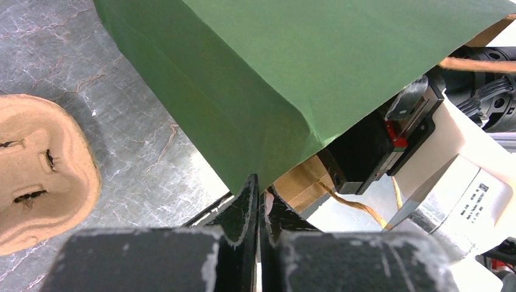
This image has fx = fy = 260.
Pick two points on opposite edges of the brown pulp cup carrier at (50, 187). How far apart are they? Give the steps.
Real size ≈ 10.0 cm
Edges: (50, 101), (50, 237)
Size in the image = 237 - 101 = 136 px
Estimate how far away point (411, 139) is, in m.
0.145
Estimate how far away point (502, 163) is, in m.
0.116
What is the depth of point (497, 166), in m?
0.116
